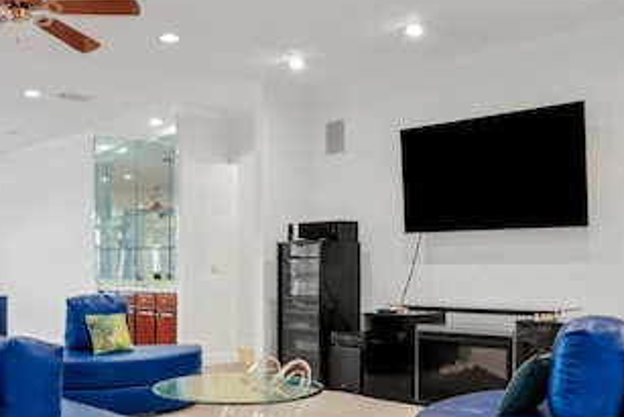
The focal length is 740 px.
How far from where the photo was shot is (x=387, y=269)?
7111 millimetres

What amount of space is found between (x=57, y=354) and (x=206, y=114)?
6.58 metres

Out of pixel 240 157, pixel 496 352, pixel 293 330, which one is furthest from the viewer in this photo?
pixel 240 157

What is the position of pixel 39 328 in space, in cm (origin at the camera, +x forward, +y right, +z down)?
(1065, -412, 181)

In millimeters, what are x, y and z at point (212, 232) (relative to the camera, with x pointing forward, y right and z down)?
(8724, -1196, 294)

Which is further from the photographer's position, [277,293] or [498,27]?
[277,293]

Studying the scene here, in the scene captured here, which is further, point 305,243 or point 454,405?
point 305,243

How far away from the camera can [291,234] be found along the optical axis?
7.38 metres

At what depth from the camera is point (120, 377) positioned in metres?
5.16

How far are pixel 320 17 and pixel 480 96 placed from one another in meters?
1.82

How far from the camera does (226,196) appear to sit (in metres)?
8.97

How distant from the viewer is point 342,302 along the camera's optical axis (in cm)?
693

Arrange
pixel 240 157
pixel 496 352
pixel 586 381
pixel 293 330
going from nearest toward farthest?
pixel 586 381
pixel 496 352
pixel 293 330
pixel 240 157

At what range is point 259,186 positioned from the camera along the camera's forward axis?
24.1 feet

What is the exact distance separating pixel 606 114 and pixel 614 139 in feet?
0.66

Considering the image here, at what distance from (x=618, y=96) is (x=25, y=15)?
4380 mm

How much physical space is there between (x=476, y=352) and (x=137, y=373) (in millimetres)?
2690

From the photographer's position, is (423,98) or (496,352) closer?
(496,352)

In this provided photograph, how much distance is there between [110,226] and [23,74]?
10.2 ft

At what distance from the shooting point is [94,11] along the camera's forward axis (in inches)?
144

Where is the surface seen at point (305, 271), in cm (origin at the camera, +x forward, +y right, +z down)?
(688, -7, 59)

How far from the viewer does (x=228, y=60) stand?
21.5 ft

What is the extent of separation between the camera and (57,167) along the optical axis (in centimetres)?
1053
